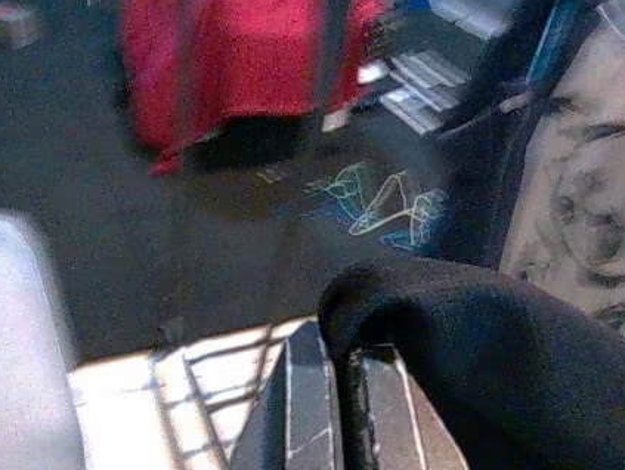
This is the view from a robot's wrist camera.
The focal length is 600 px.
Operator: Does the camera see the shirt at 556,390 at a greater distance than the point at 180,435?
Robot: no
Operator: Is the point at 55,458 less than 0.9 metres from the camera?
Robot: yes
Operator: Can you tell how far the point at 330,49 is from the camera in meters?
Robot: approximately 0.583 metres
Operator: How far is the point at 412,334 from me, looking through this camera in meters?
Robot: approximately 0.093 metres
